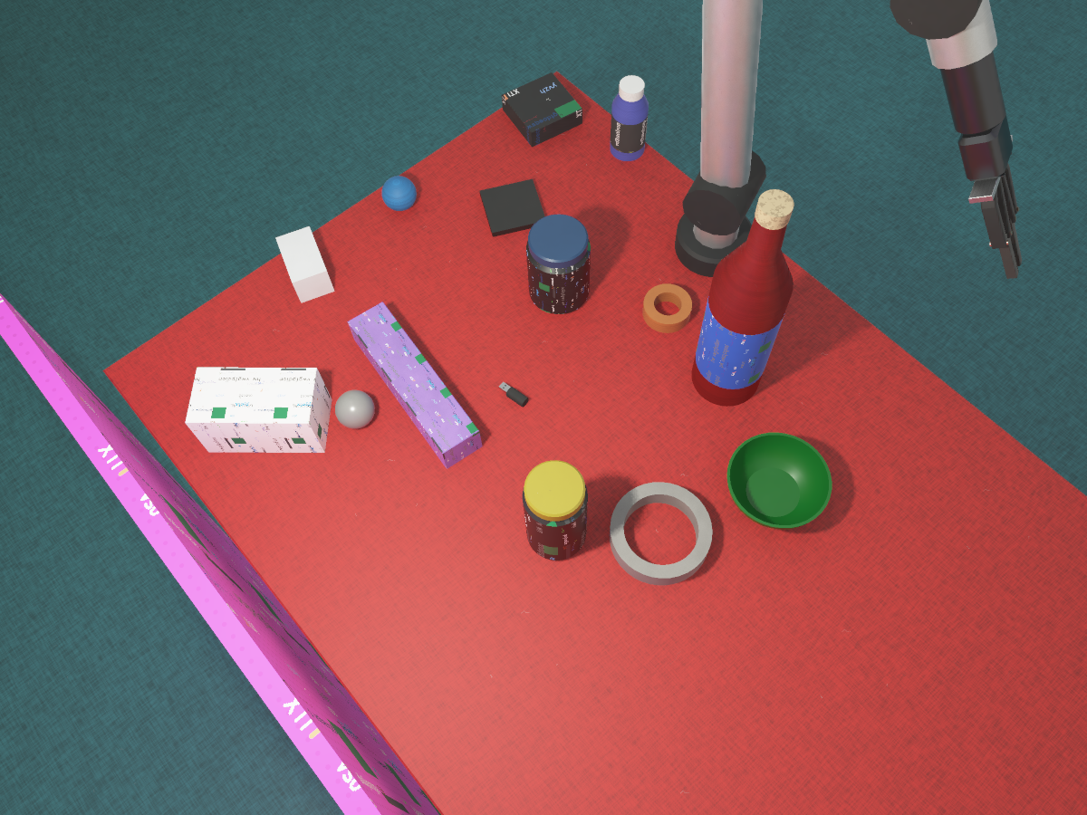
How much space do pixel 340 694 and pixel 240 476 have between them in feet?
1.30

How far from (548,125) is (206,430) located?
1.876ft

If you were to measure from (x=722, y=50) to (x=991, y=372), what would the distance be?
1136 mm

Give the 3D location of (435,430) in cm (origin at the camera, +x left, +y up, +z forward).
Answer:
(11.4, -2.4, 101.0)

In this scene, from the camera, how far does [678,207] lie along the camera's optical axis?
1.19 m

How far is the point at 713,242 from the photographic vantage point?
110.7 cm

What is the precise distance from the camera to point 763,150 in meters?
2.02

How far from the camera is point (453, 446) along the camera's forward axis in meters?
1.00

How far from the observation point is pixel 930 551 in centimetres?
97.8

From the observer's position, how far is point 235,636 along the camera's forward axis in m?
0.77

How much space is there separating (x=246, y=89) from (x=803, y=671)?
1.80 meters

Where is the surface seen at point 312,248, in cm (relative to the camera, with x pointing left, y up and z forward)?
(27.2, 18.7, 112.3)

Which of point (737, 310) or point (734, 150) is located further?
point (734, 150)

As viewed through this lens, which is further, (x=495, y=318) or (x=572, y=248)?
(x=495, y=318)

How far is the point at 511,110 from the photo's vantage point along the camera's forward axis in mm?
1244

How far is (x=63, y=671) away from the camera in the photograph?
1551mm
